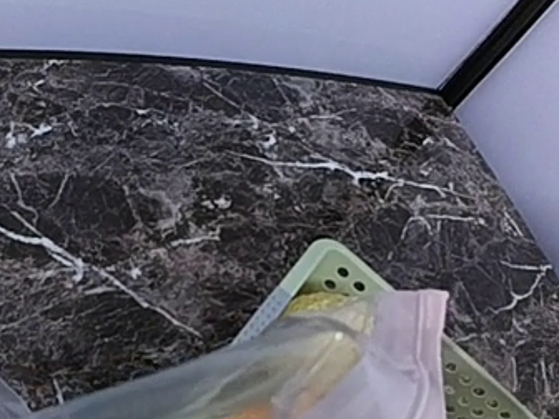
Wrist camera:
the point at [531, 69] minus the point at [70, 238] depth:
40.1 cm
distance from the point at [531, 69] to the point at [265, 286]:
58.0 cm
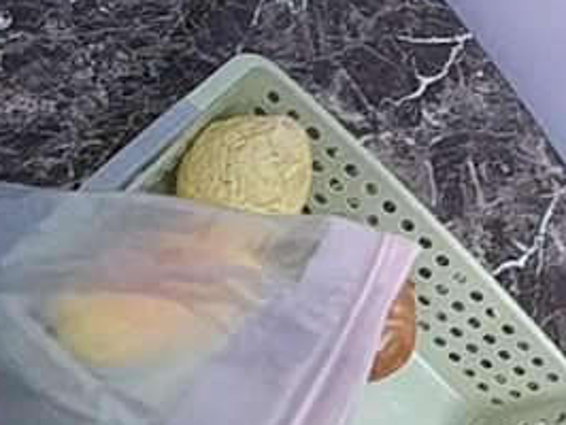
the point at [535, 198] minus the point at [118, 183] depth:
32.2 cm
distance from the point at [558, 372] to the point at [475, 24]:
45.6 cm
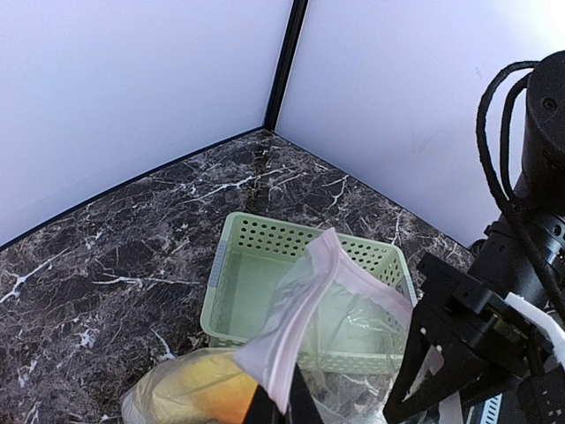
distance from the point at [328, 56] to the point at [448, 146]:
40.1 cm
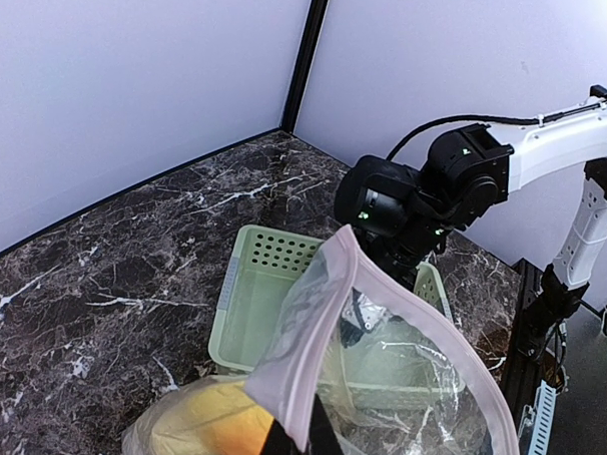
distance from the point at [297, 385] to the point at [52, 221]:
58.3 cm
